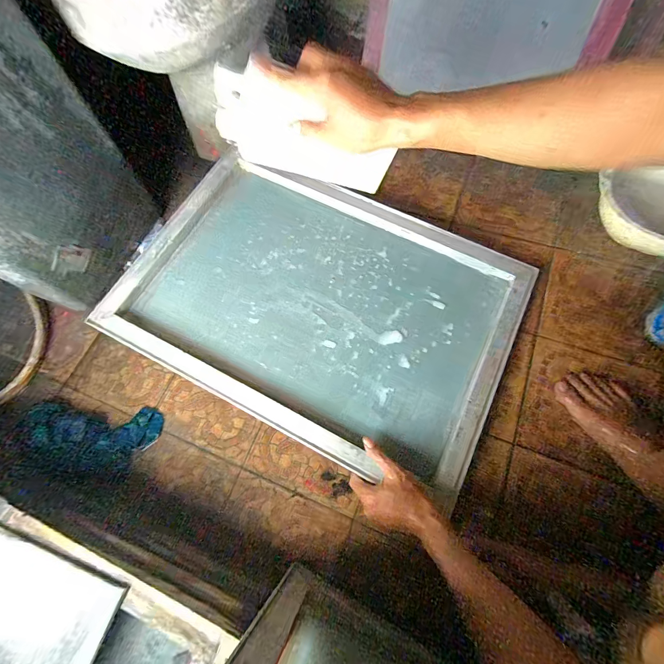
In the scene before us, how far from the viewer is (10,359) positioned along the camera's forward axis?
27.70 inches

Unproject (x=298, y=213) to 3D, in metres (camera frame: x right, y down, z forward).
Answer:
(-0.069, -0.244, 0.683)

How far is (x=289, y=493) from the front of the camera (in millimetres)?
528

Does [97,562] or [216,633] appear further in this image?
[97,562]

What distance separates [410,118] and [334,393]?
397 millimetres

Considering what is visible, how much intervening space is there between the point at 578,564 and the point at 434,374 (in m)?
0.298

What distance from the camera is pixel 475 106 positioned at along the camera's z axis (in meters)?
0.312

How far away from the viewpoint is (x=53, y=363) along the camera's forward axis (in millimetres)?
672

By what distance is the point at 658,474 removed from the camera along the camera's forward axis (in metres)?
0.455

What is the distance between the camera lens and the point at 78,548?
403 millimetres

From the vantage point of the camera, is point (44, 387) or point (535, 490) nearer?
point (535, 490)

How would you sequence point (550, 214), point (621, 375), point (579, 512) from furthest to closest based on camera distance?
point (550, 214) → point (621, 375) → point (579, 512)

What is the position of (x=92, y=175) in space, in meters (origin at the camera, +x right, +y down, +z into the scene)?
(-0.431, -0.281, 0.599)

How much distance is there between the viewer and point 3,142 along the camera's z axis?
1.564 feet

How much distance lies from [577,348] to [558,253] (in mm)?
192

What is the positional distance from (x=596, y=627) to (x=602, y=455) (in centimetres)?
22.5

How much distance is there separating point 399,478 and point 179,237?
592 millimetres

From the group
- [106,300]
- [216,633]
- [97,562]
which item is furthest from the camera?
[106,300]

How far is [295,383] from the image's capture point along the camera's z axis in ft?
1.854

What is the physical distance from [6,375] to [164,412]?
0.371 meters

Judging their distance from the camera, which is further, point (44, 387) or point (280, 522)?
point (44, 387)

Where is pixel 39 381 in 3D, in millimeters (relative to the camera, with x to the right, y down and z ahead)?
(-573, 96, 652)

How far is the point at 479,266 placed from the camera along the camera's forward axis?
2.063 feet
